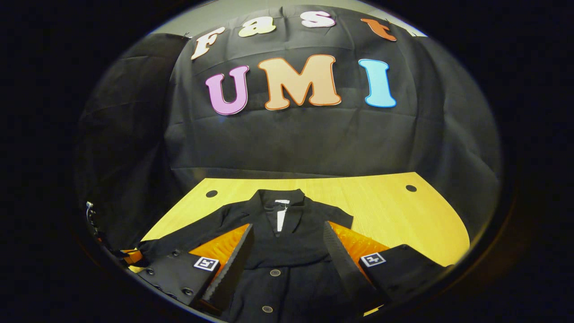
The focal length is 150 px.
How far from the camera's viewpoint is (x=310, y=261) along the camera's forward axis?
268 mm

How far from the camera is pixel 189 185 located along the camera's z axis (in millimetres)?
1040

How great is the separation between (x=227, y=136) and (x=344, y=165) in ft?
2.206

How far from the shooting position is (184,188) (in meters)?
1.066

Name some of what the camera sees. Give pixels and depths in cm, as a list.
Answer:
- white tag [280, 220]: 42.5 cm
- yellow wooden table [385, 211]: 37.9 cm
- black garment [282, 251]: 30.4 cm

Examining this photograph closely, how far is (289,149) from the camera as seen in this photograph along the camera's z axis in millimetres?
751

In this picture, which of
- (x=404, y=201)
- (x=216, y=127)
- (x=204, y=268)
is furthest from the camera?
(x=216, y=127)

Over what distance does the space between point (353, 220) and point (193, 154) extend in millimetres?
1044

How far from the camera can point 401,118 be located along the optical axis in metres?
0.495

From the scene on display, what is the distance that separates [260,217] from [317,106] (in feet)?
1.922

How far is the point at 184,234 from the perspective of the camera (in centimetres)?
34.1

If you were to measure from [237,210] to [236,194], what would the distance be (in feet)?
0.424

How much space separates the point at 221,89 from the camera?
65.0 centimetres

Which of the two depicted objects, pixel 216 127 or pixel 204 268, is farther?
pixel 216 127

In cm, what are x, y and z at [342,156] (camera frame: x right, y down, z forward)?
(29.4, -10.7, 69.5)

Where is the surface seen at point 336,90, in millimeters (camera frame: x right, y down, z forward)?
(239, -444, 546)

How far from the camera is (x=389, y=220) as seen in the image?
1.098 feet

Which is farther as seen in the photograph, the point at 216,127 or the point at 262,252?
the point at 216,127
